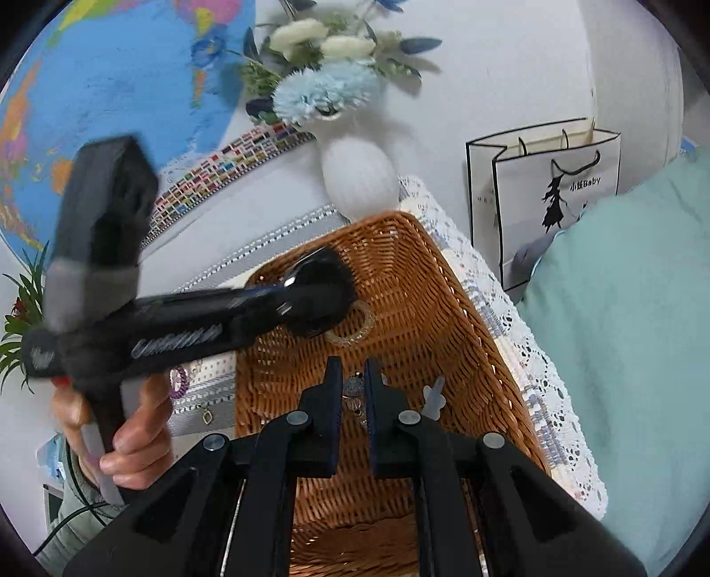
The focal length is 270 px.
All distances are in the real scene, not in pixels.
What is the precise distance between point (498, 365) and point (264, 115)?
335 millimetres

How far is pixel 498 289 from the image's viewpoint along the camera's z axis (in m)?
0.243

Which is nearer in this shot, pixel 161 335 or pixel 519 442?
pixel 161 335

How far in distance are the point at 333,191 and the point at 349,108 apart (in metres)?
0.116

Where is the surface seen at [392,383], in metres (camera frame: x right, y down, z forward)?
(0.031, 0.071, 0.210)

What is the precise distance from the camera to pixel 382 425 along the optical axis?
0.269 ft

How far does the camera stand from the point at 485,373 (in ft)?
0.485

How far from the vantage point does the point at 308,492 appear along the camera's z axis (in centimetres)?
17.5

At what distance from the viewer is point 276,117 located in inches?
10.11

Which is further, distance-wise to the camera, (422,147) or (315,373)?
(422,147)

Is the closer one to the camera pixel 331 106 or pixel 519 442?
pixel 519 442

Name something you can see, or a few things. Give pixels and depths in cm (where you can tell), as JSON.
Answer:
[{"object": "clear beaded bracelet", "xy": [348, 341]}, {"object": "paper bag", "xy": [542, 187], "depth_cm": 33.7}, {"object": "white vase", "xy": [360, 178], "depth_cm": 29.7}, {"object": "striped cloth", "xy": [209, 386], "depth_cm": 30.6}, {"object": "small earring", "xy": [207, 415], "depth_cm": 27.8}, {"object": "basket", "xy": [426, 284], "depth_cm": 22.1}]

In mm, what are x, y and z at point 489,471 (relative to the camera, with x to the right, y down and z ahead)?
(37, 48, 57)

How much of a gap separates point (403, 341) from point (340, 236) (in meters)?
0.121

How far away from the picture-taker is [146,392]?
4.10 inches

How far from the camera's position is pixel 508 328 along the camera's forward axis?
21.4cm

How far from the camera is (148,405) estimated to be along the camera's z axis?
0.105 m

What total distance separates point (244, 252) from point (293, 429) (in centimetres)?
42.0
